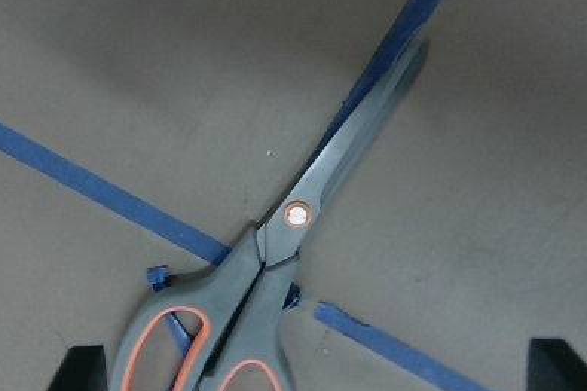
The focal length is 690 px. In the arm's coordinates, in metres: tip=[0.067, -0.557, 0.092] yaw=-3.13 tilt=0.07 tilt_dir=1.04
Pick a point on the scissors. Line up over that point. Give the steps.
Scissors: at (235, 304)
Spot straight below the gripper: (302, 216)
Gap right in the image ≈ -0.026 m
Gap up in the image ≈ -0.034 m
Image right, in the arm's axes = (cos(yaw), sin(yaw)) = (cos(-3.13), sin(-3.13)) = (-1.000, -0.012)
Image up, in the arm's axes = (-sin(yaw), cos(yaw)) = (0.012, -1.000)
Move = gap right × image right + gap up × image up = -0.026 × (-1.000, -0.012) + (-0.034) × (0.012, -1.000) = (0.026, 0.034) m
Goal = tip + move = (0.067, -0.557) + (0.026, 0.034) = (0.093, -0.523) m
Length of the move = √(0.026² + 0.034²) = 0.043 m
Lined up before moving (within 0.02 m)? 0.043 ≥ 0.02, so no
